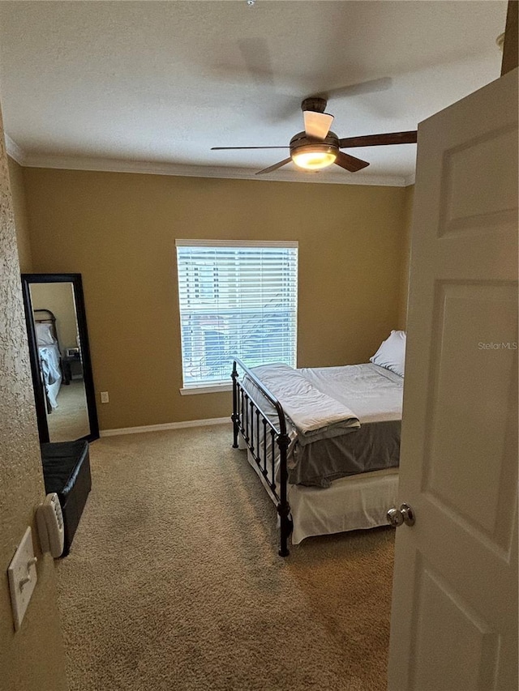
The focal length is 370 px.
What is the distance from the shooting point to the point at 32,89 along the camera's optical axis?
2100mm

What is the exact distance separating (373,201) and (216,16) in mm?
3070

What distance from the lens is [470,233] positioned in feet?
2.78

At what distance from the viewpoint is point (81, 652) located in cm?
164

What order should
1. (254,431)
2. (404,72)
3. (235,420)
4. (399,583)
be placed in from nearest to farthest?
(399,583)
(404,72)
(254,431)
(235,420)

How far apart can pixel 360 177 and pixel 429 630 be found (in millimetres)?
4092

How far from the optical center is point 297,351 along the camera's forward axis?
427 cm

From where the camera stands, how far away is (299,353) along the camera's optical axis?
4.29 metres

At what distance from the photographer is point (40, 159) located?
3.26 meters

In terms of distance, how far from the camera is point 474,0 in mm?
1436

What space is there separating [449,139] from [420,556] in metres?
1.13

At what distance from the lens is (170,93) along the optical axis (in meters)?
2.17

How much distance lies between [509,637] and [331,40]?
7.35ft

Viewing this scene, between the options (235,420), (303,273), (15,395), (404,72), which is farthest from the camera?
(303,273)

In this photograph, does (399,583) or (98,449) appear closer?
(399,583)

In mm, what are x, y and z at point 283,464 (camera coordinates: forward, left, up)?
(2105, -137, -682)

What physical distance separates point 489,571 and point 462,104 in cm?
107

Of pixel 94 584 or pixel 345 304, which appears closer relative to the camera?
pixel 94 584

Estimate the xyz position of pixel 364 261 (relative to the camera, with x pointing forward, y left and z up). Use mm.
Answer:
(4305, -1228, 986)

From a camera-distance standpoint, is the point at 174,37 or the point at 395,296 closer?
the point at 174,37

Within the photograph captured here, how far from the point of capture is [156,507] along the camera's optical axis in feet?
8.78

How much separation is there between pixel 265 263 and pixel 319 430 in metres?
2.37

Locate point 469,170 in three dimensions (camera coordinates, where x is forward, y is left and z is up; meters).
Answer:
(0.85, -0.48, 0.40)
